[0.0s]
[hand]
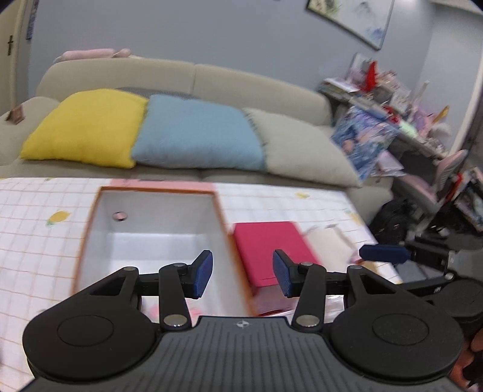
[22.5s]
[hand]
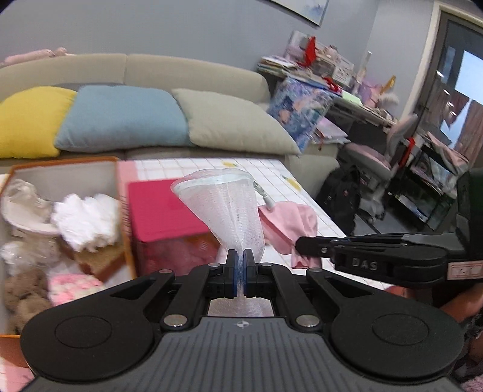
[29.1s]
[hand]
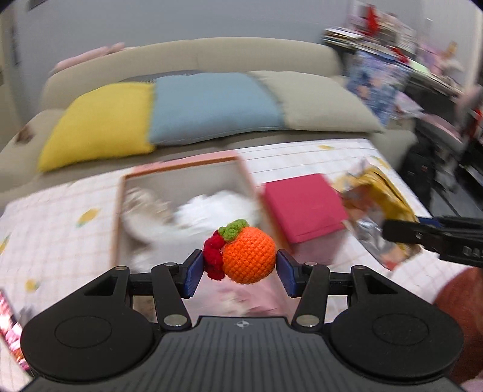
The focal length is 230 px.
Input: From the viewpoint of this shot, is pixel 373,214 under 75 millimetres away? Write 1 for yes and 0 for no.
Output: 0
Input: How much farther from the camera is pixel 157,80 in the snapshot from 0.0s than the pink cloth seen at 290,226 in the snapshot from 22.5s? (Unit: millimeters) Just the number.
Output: 799
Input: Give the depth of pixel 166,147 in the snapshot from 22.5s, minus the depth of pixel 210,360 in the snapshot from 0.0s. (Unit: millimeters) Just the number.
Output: 612
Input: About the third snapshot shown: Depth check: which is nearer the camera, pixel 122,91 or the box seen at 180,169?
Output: box seen at 180,169
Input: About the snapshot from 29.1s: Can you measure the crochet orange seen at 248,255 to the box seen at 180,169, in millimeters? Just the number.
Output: 273
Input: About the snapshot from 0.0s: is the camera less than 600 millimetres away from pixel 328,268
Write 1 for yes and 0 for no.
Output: 1
